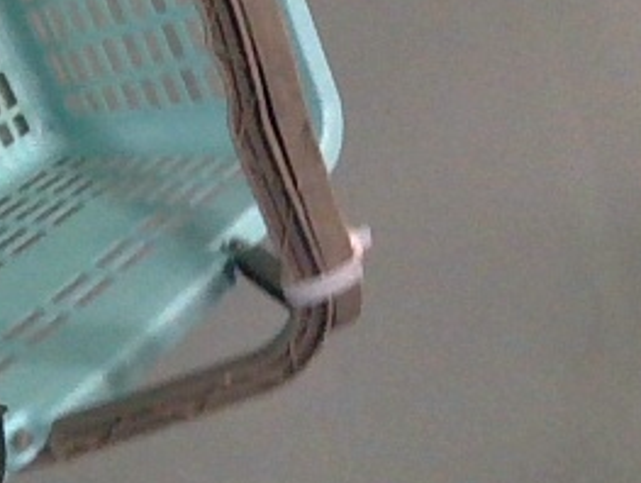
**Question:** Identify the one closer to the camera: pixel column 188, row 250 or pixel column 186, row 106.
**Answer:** Pixel column 188, row 250

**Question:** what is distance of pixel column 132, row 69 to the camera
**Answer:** 54.1 centimetres

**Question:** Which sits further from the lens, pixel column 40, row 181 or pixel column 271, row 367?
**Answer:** Pixel column 40, row 181

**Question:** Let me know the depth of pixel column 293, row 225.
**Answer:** 31.4 centimetres

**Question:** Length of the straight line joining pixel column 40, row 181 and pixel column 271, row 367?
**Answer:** 27.9 centimetres

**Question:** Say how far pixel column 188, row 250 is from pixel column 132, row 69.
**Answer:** 14.5 centimetres

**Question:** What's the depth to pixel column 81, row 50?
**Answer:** 55.1 centimetres

